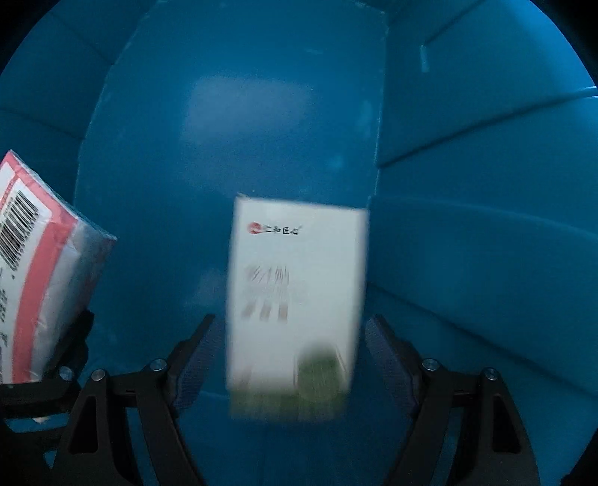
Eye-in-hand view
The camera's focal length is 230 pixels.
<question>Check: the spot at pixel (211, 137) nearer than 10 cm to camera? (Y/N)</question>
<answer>N</answer>
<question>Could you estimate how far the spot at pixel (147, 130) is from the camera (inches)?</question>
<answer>In camera coordinates, the spot at pixel (147, 130) has a depth of 5.8 in.</answer>
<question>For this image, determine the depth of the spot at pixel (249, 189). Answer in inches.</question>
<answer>The spot at pixel (249, 189) has a depth from the camera of 6.3 in.</answer>
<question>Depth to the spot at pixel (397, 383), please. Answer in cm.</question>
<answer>The spot at pixel (397, 383) has a depth from the camera of 7.1 cm.</answer>
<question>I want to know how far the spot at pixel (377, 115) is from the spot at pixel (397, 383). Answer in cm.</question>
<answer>The distance of the spot at pixel (377, 115) from the spot at pixel (397, 383) is about 19.0 cm.</answer>
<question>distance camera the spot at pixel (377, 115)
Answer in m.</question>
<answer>The camera is separated from the spot at pixel (377, 115) by 0.158 m.</answer>
